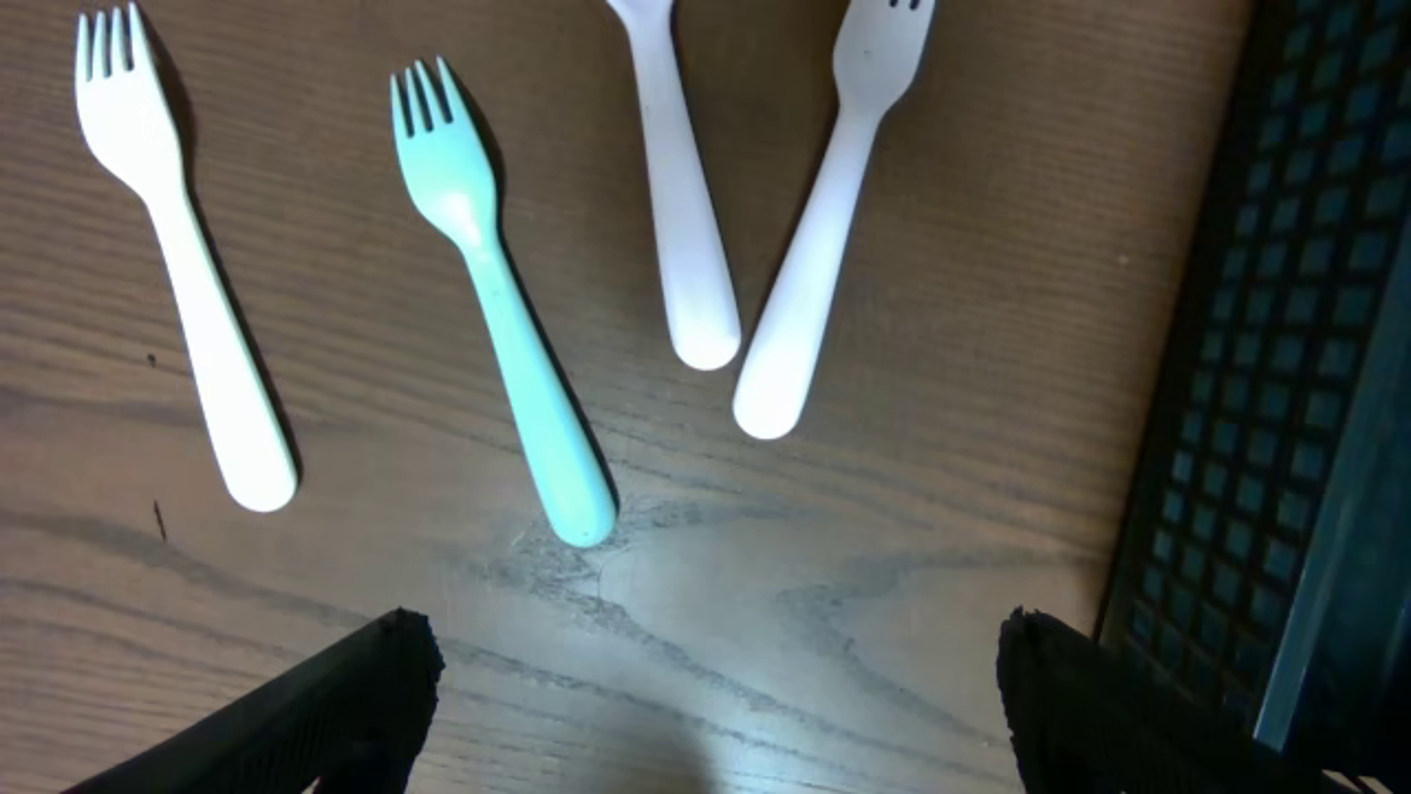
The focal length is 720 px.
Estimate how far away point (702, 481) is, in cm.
23.9
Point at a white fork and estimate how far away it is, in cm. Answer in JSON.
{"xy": [124, 117], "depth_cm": 21.2}
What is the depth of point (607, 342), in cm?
23.2
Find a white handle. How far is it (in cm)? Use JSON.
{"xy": [772, 393], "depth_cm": 22.9}
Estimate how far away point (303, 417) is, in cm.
23.5
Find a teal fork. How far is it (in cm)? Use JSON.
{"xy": [448, 173], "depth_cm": 21.3}
